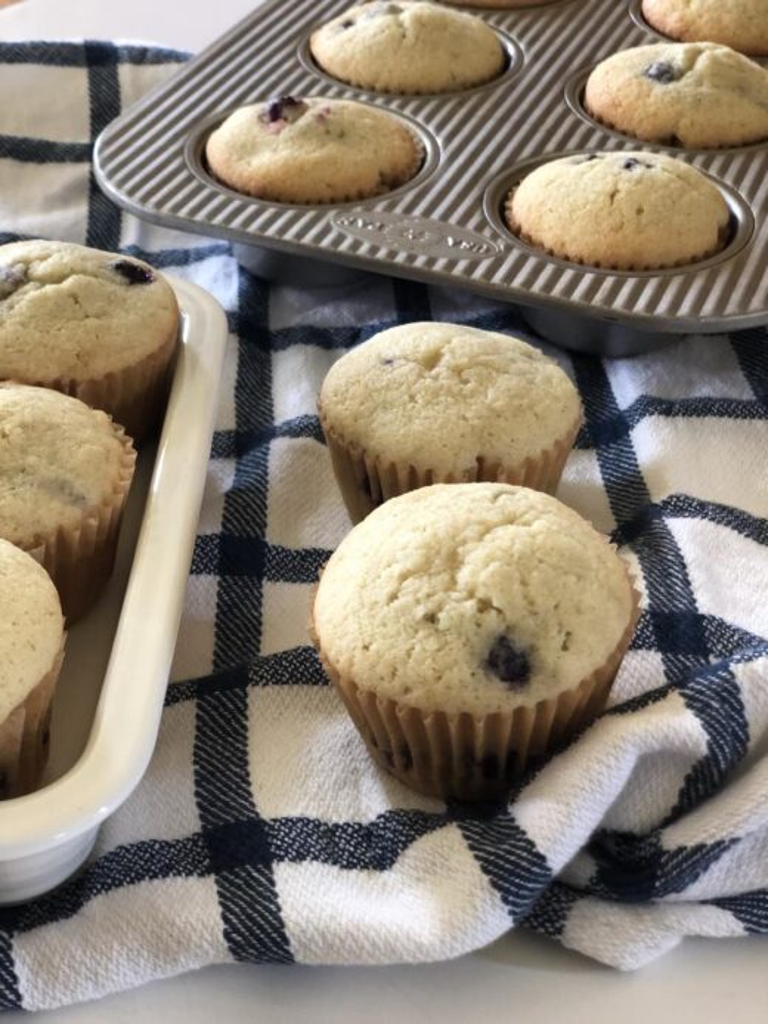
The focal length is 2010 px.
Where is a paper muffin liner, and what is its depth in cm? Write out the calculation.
Position in the image: (473, 738)
Opposite edges: (367, 746), (603, 708)
Span in pixels = sqrt((603 - 367)^2 + (746 - 708)^2) = 239 px
Actual span ≈ 5.3 cm
Distance from the camera = focal length * actual span / span in pixels = 2010 * 5.3 / 239 = 44.6 cm
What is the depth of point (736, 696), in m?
0.446
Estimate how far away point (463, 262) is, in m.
0.579
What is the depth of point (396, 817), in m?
0.448
